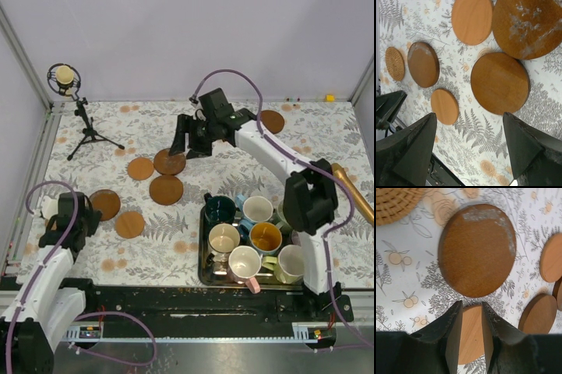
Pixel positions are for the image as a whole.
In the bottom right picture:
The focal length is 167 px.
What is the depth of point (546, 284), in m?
0.32
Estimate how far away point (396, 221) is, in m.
0.14
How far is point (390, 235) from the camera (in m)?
0.14
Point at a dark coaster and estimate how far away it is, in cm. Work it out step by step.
Pixel: (476, 250)
Edges: (477, 204), (477, 297)
Size in pixels = 297 − 204 = 93 px
Real size ≈ 10.6 cm
Depth = focal length × real size / size in pixels = 167 × 10.6 / 93 = 19.0 cm
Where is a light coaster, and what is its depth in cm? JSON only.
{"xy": [471, 331], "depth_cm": 22.6}
